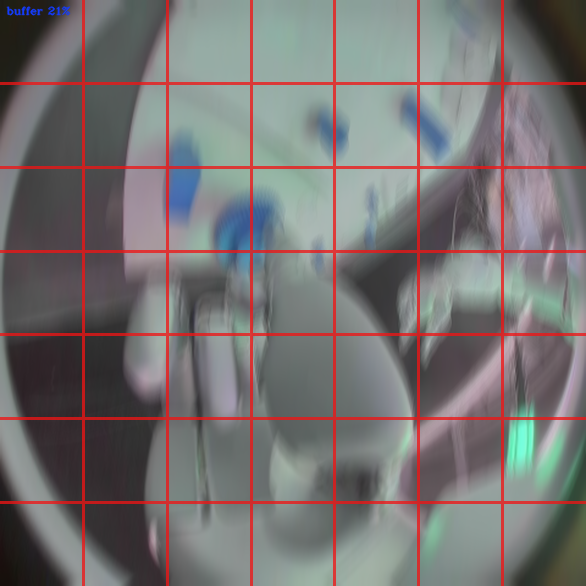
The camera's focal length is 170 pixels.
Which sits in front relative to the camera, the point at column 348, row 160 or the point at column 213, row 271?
The point at column 348, row 160.

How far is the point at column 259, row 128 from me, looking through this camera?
6.1 cm.

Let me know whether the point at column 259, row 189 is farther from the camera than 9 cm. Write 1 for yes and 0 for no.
1

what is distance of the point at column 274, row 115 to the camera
5.7 cm.

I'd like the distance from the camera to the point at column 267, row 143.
8.3 cm.

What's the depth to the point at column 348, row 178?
11.7 cm.

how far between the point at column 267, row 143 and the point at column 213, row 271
12.2 cm.

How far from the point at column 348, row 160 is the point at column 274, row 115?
6.6 cm.

